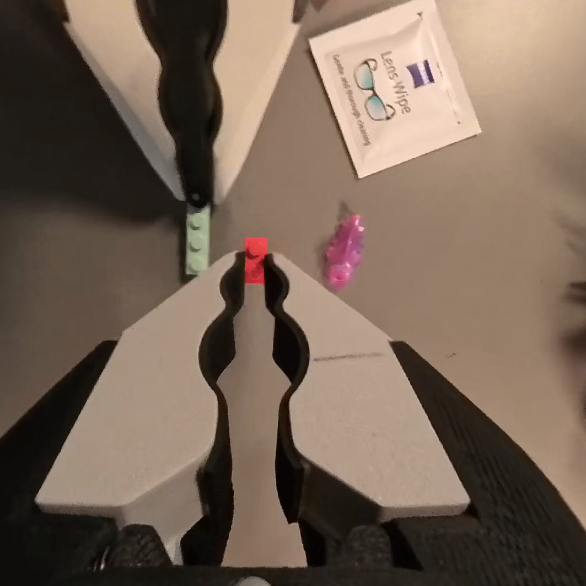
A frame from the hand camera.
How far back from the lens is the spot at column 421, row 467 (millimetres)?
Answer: Approx. 71 millimetres.
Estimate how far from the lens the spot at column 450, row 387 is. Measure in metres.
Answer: Approx. 0.087 metres.
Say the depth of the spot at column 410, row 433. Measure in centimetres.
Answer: Approx. 7.7 centimetres.
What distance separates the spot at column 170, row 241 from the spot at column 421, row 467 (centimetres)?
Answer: Approx. 12.7 centimetres.
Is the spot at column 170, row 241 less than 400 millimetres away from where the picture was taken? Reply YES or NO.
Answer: YES.
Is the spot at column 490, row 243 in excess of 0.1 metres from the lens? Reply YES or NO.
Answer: YES.
